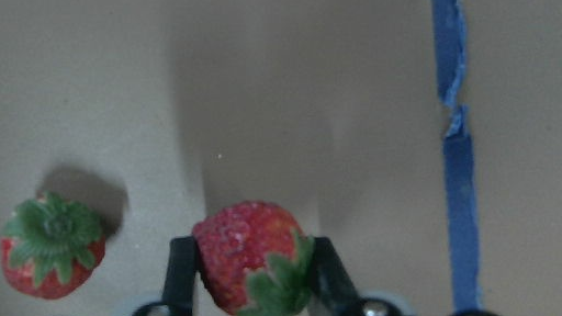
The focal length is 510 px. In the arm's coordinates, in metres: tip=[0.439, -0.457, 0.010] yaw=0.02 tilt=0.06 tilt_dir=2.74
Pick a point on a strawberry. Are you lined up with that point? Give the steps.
Strawberry: at (256, 249)
Going straight down, the gripper lands at: (251, 269)
Error right in the picture: about 0.002 m
Error up in the picture: about 0.015 m
Picture right, in the arm's axes = (cos(yaw), sin(yaw)) = (cos(0.02), sin(0.02)) = (1.000, 0.020)
Picture up, in the arm's axes = (-sin(yaw), cos(yaw)) = (-0.020, 1.000)
Move = error right * picture right + error up * picture up = 0.002 * (1.000, 0.020) + 0.015 * (-0.020, 1.000) = (0.002, 0.015) m
New position = tip + move = (0.439, -0.457) + (0.002, 0.015) = (0.441, -0.442) m
Length of the move = sqrt(0.002^2 + 0.015^2) = 0.015 m
Lined up (within 0.02 m)? 0.015 < 0.02, so yes
